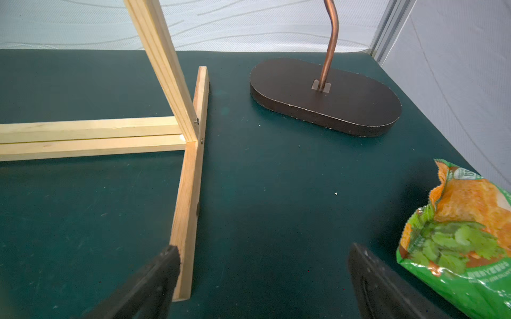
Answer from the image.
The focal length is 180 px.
Q1. Is 31 centimeters more than the distance from the fingertips to the green printed snack bag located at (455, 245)?
A. No B. Yes
A1. B. Yes

